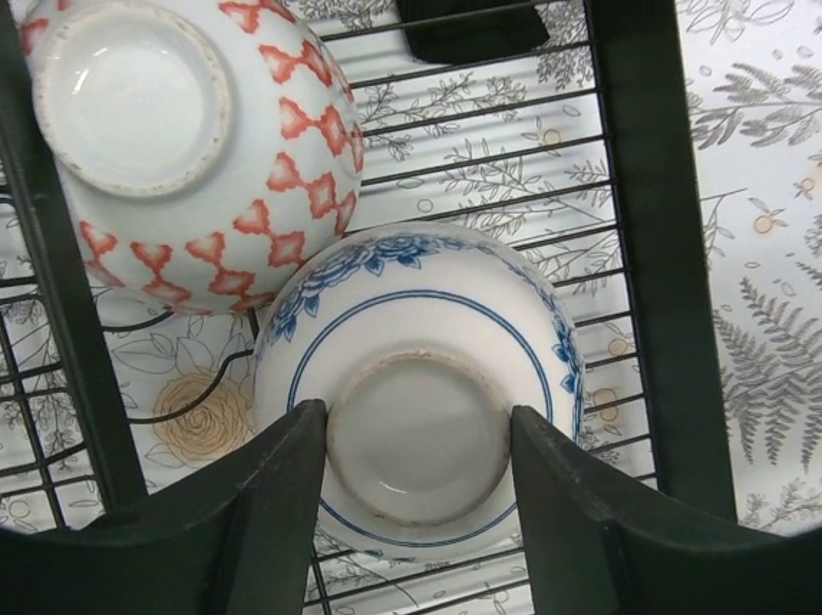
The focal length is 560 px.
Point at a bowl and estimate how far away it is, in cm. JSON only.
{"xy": [422, 329], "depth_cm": 14.7}
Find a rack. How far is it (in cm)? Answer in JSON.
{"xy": [629, 63], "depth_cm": 19.5}
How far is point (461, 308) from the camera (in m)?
0.151
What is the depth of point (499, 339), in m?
0.151
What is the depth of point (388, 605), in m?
0.257
